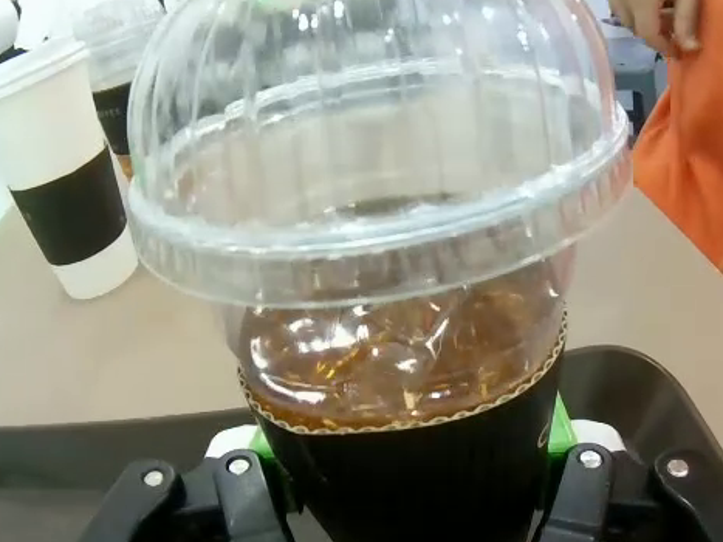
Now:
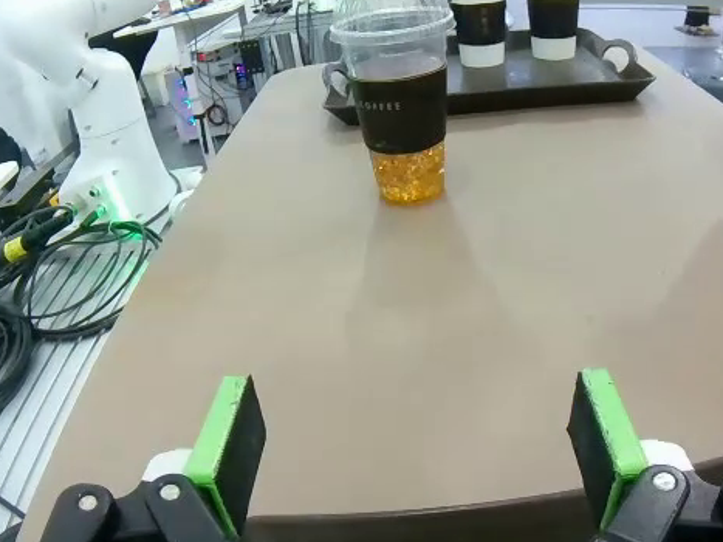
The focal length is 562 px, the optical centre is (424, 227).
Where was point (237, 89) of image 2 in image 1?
hidden
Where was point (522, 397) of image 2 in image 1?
[142, 357]
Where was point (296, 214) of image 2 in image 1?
hidden
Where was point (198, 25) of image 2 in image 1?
hidden
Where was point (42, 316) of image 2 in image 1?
out of view
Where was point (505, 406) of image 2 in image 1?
[126, 365]
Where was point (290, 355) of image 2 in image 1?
[11, 328]
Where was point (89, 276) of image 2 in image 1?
out of view
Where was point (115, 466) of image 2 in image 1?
out of view
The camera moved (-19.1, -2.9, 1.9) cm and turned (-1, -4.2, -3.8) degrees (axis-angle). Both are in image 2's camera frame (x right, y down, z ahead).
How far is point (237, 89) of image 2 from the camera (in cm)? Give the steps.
Match in image 1: hidden, so can't triangulate
Depth ≈ 274.5 cm
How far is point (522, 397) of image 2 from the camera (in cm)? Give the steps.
Match in image 1: (142, 357)
Lens distortion: too large to triangulate
Depth ≈ 27.6 cm
